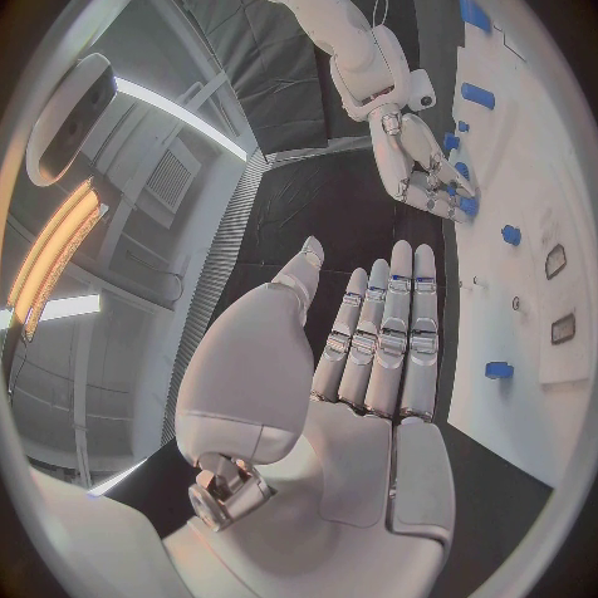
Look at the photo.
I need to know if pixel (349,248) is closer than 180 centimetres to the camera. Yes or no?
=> yes
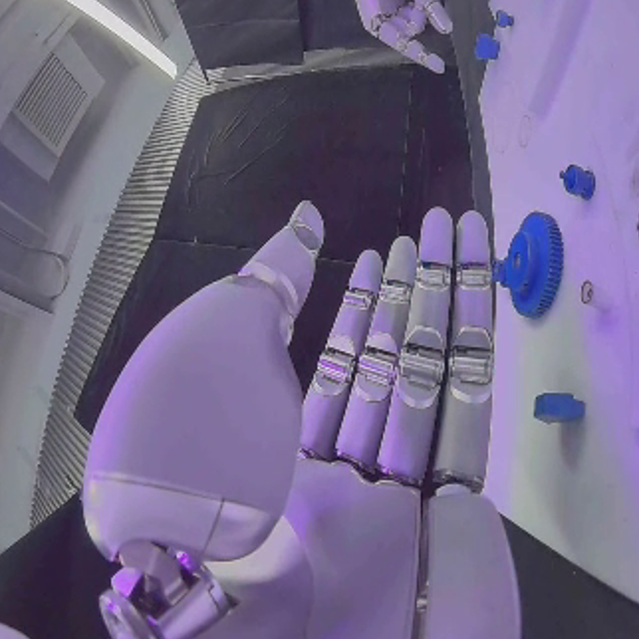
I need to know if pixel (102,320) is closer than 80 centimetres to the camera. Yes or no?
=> no
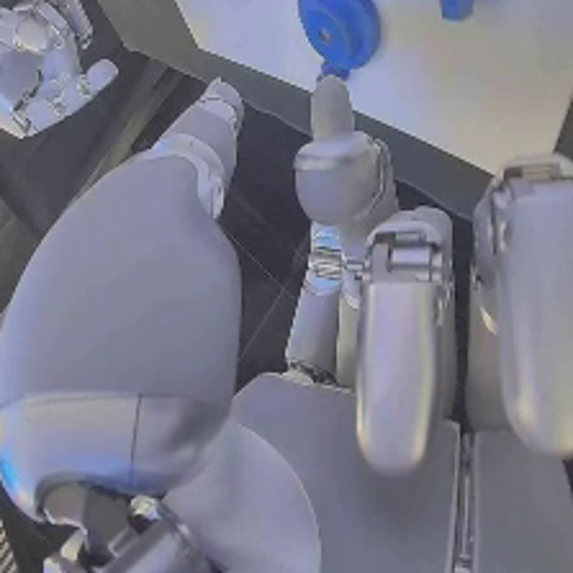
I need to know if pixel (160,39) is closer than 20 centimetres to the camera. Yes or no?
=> no
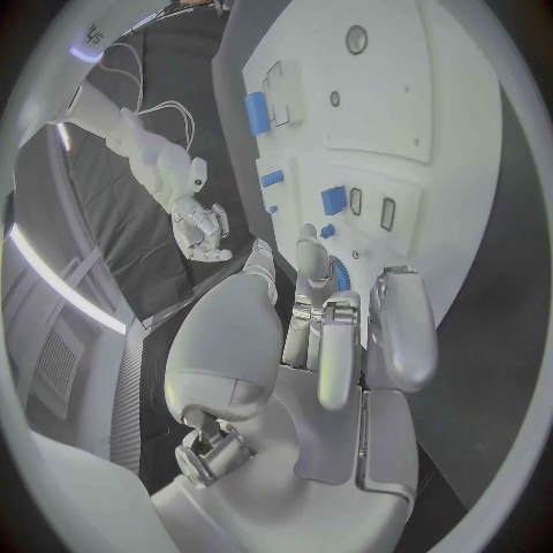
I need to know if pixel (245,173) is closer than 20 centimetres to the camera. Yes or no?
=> no
